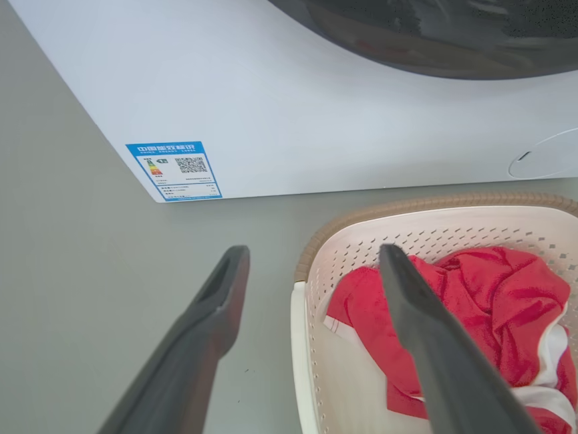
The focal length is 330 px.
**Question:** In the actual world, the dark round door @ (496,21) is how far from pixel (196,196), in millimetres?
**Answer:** Roughly 342 millimetres in a straight line.

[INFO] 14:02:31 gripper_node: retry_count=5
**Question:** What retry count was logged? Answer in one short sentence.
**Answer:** The logged retry count was 5.

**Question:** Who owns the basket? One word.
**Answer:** Unknown

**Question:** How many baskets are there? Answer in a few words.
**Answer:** Just one basket.

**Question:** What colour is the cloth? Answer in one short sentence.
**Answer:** The cloth is red and white.

